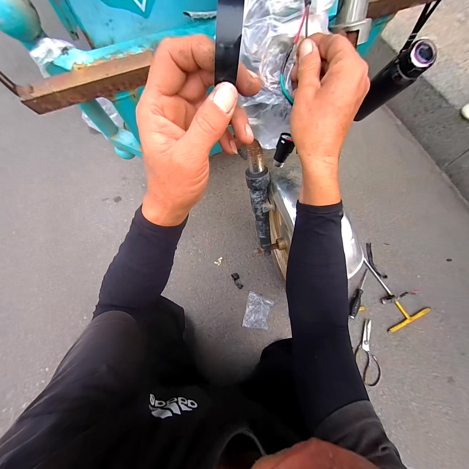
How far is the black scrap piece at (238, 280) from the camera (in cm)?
80.8
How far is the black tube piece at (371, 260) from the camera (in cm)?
82.4
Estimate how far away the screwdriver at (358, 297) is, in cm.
76.3
